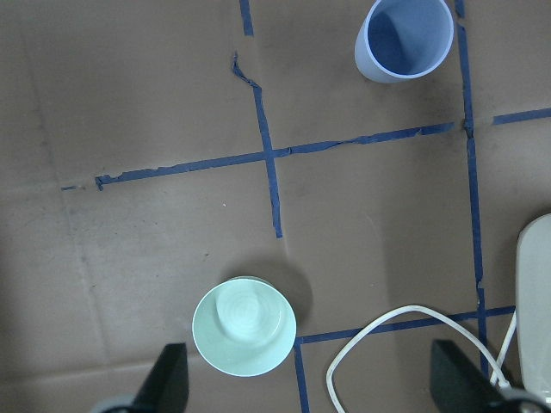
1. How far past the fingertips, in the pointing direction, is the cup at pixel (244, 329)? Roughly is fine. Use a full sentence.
The remaining forward travel before the fingers are even with the cup at pixel (244, 329) is 33 centimeters.
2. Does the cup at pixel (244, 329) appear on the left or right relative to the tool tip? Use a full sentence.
Relative to the end effector, the cup at pixel (244, 329) falls on the left.
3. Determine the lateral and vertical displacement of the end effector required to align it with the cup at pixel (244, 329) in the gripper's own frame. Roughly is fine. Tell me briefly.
Move 6 centimeters to the left and 13 centimeters down.
